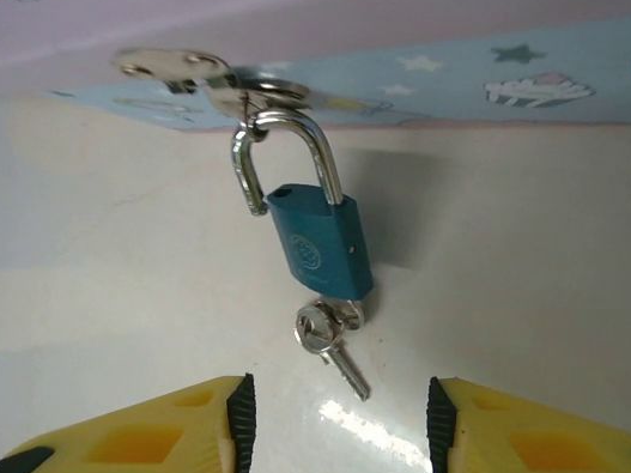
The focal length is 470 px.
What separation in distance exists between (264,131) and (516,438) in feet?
0.23

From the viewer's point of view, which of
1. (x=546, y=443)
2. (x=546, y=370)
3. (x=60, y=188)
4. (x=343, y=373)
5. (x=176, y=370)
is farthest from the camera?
(x=60, y=188)

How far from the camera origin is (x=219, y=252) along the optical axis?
0.526 feet

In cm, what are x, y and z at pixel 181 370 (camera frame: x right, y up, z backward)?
(-4.8, -4.8, -17.0)

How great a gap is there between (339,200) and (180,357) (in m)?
0.10

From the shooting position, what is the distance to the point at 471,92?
82 millimetres

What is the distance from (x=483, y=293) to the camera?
10.8 centimetres

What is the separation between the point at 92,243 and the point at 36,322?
63mm

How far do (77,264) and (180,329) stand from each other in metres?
0.08

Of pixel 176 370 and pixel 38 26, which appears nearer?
pixel 38 26

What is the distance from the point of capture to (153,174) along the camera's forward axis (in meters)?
0.18

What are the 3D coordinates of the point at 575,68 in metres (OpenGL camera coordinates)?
(0.037, 0.024, -0.065)

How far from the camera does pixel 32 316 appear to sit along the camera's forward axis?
23.7 cm

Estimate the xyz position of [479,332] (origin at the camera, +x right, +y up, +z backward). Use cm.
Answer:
(3.8, -2.2, -10.9)

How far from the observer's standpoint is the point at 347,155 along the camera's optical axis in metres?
0.13

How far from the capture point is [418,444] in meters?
0.12

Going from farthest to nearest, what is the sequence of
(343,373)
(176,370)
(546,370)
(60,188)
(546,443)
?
(60,188), (176,370), (343,373), (546,370), (546,443)

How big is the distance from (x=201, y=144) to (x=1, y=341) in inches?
7.10

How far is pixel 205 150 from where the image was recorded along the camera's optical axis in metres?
0.17

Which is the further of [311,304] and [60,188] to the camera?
[60,188]

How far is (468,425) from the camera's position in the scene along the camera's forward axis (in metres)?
0.07

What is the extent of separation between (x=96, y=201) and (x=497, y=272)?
0.562 feet

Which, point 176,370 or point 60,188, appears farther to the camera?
point 60,188
